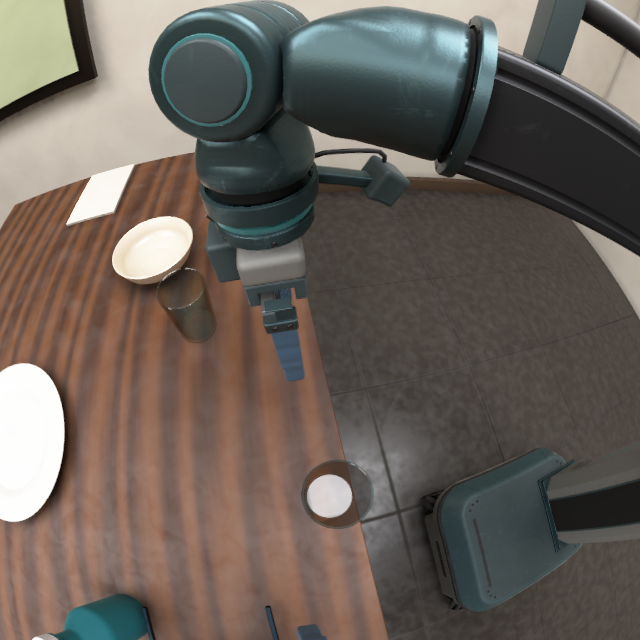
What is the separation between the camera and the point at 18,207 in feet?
2.053

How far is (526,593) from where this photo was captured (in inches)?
29.58

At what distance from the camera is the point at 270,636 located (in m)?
0.234

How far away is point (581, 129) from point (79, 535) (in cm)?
57.5

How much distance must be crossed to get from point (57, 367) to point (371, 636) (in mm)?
585

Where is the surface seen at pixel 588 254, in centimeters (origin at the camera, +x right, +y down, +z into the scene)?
(215.6, -52.6, 189.2)

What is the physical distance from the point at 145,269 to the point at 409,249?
1.461 metres

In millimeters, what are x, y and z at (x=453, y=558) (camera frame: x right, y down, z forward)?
(406, 725, 722)

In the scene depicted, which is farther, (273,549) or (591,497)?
(591,497)

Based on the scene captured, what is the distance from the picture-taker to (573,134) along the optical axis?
3.04 inches

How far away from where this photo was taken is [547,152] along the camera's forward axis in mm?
88

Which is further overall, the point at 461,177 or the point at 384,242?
the point at 461,177

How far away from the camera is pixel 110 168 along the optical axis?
4.645 feet

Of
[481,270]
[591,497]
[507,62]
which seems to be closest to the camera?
[507,62]

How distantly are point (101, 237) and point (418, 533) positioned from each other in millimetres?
1301

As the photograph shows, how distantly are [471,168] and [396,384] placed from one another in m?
1.217

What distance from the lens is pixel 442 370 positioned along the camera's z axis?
4.256 ft

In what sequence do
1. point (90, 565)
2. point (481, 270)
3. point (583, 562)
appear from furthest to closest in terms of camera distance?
point (481, 270)
point (583, 562)
point (90, 565)

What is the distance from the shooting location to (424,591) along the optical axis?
80.5 centimetres

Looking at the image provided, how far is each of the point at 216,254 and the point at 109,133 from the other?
177.0 centimetres

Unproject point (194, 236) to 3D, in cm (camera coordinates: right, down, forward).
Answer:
(-23.5, -15.6, 55.4)

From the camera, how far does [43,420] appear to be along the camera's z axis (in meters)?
0.336

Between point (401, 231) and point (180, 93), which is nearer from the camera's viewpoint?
point (180, 93)
